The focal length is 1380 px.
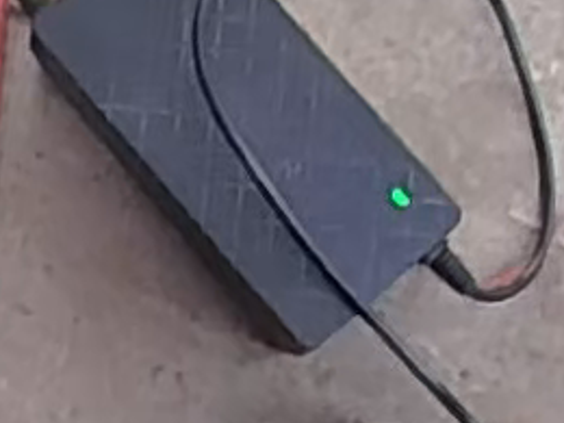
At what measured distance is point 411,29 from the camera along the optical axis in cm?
55.5

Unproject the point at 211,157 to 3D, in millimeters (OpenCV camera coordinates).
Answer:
(-25, -19, 483)

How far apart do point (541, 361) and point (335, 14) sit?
15.6 centimetres

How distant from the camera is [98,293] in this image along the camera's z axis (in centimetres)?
53.2

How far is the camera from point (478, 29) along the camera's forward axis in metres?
0.557

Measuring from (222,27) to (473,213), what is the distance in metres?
0.130

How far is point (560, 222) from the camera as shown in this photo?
0.550 m

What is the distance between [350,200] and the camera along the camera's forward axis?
1.600ft

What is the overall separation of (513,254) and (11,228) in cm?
19.5

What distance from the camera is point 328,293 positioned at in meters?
0.482

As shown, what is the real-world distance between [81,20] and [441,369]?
0.193 m

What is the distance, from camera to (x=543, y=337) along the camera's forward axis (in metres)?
0.550

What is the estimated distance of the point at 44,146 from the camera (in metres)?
0.533

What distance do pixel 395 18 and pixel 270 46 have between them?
0.272ft

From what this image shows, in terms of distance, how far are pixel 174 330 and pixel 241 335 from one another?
0.026 m

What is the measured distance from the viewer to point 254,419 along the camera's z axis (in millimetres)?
532

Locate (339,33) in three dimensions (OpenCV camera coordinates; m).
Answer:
(0.022, -0.070, 0.545)

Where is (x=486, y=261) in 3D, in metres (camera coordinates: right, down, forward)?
(0.079, 0.019, 0.549)
